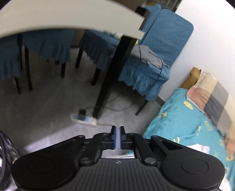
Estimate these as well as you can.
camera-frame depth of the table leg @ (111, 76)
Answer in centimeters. approx. 50.9 centimeters
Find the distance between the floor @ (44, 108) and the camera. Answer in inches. approx. 23.9 inches
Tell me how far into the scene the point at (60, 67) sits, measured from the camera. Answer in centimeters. approx. 93.2 centimeters
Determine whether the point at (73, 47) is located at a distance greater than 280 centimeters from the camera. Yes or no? no
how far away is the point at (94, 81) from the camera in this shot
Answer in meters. approx. 0.924 meters
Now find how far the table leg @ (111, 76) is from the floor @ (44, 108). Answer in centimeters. approx. 50.0 centimeters
